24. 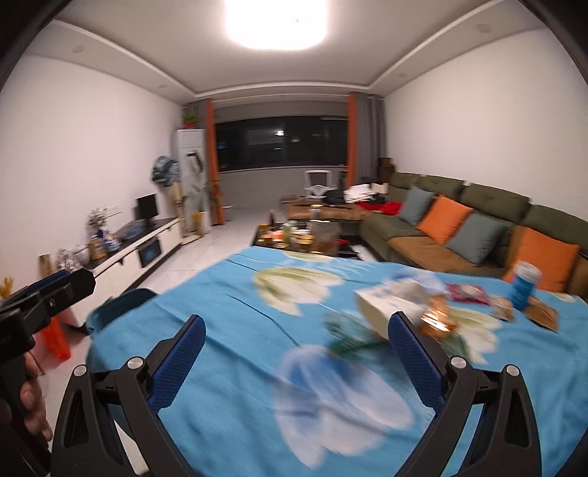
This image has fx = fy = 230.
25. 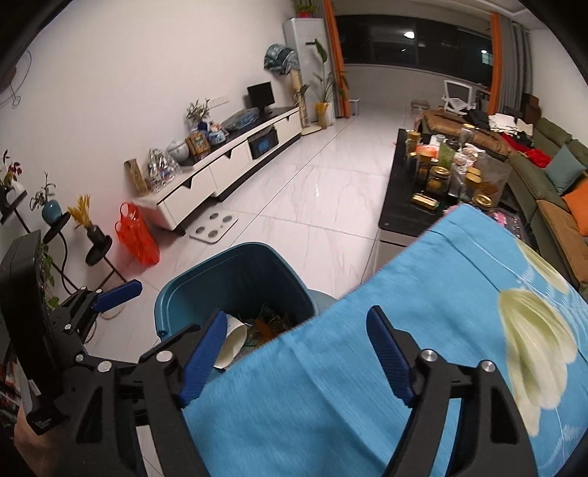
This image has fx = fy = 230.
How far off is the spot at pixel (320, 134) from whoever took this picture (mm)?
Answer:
About 2886 mm from the camera.
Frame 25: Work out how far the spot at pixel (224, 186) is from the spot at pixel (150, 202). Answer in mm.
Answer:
They're about 738 mm apart.
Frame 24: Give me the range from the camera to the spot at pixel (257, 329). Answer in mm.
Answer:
About 290 mm from the camera.
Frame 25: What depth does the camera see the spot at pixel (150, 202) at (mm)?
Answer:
Roughly 1317 mm.
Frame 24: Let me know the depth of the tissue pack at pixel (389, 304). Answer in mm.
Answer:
Around 243 mm.
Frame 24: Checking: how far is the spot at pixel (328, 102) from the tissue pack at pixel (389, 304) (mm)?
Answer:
They're about 5198 mm apart.
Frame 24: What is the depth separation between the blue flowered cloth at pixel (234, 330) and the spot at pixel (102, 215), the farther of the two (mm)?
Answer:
That's about 1480 mm.
